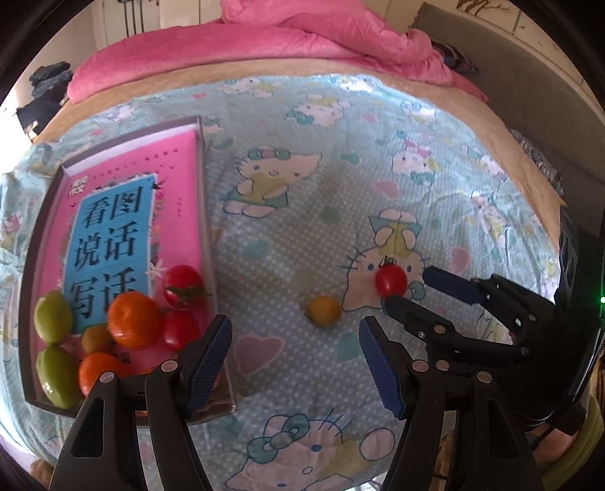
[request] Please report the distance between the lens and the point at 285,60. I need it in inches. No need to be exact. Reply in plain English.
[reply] Relative to the camera, the point at 285,60 sits at a depth of 18 in.
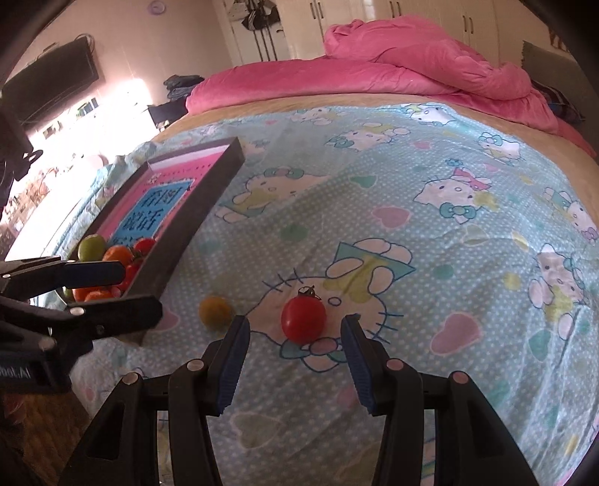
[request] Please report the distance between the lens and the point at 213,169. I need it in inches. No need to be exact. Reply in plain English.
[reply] Relative to the camera, the point at 213,169 sits at a depth of 10 in.
